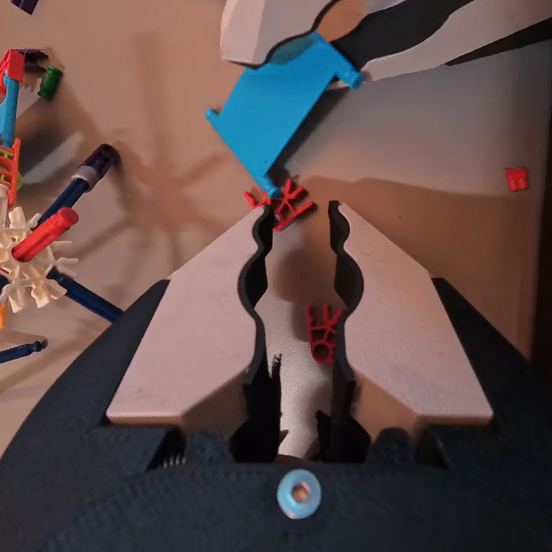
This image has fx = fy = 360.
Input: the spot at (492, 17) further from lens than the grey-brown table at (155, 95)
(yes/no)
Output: no
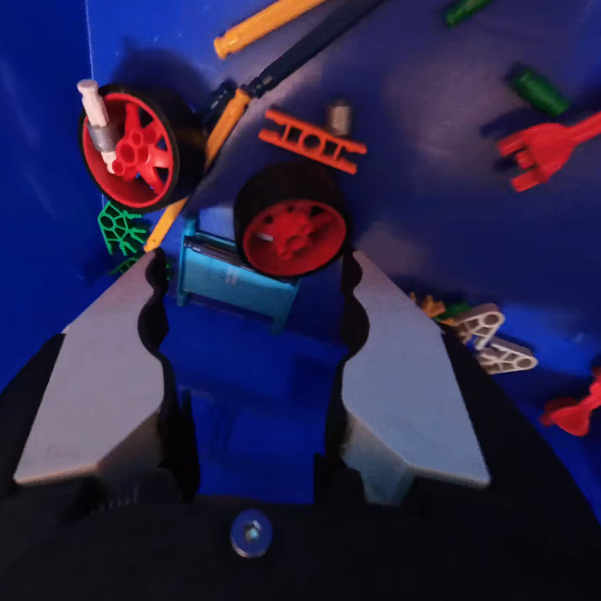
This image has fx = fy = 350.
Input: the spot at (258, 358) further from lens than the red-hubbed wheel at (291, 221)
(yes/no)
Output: yes
